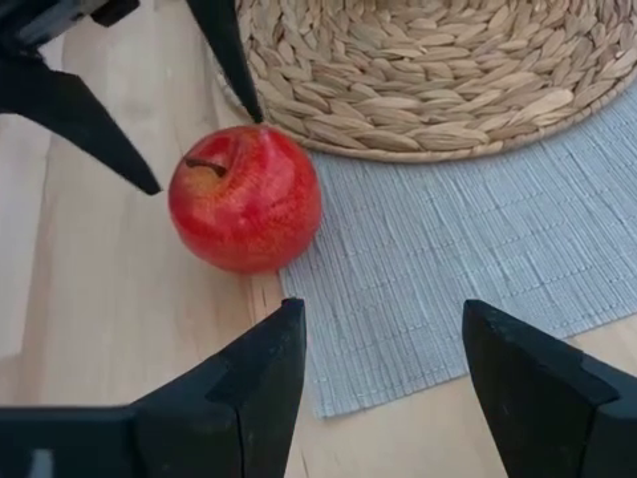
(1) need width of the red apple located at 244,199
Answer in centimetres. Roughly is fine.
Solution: Approx. 7 centimetres
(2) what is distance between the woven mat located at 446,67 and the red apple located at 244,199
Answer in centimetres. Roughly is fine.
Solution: Approx. 20 centimetres
